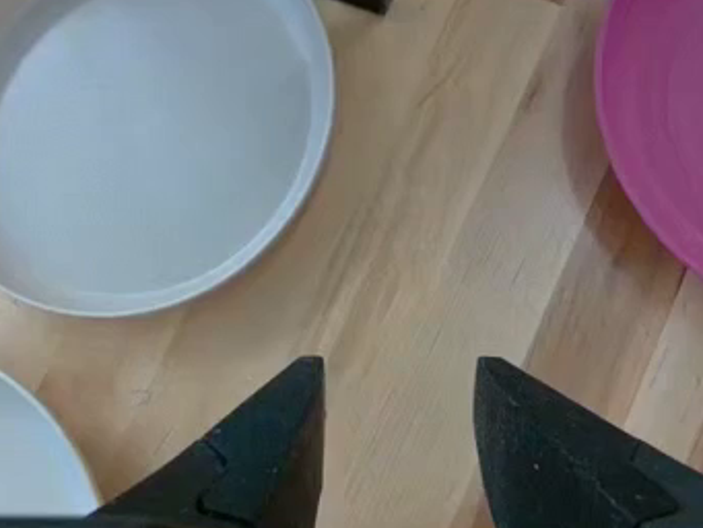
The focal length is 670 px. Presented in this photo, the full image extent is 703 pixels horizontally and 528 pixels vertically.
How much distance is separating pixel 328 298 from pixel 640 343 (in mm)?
125

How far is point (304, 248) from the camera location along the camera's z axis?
0.934 feet

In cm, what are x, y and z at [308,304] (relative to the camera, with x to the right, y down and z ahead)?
(-1.8, 1.7, 28.0)

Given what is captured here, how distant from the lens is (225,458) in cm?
7.0

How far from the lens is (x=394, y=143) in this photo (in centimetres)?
29.0

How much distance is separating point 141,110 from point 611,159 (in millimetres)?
204

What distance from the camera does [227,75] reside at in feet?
1.00

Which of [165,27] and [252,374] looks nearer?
[252,374]

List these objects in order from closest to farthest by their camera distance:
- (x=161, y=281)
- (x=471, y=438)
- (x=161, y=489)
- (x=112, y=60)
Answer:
(x=161, y=489) < (x=471, y=438) < (x=161, y=281) < (x=112, y=60)

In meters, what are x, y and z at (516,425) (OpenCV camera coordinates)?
(0.021, 0.021, 0.085)

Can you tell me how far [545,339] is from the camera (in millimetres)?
267

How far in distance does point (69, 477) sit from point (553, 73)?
26.3 centimetres

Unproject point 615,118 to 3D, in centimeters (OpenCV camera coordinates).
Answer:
(10.4, -5.7, 26.4)

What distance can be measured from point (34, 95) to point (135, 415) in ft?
0.52

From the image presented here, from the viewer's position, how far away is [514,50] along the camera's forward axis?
0.29 metres

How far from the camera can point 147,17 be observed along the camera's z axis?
31.4 centimetres

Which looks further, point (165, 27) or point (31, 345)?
point (165, 27)

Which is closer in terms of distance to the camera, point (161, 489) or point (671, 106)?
point (161, 489)

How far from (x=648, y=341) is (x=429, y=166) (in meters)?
0.11

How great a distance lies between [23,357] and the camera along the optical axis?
0.947 ft

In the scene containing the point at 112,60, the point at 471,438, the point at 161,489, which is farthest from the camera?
the point at 112,60

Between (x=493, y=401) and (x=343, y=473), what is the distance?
184 mm

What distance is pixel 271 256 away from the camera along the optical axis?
0.29 m
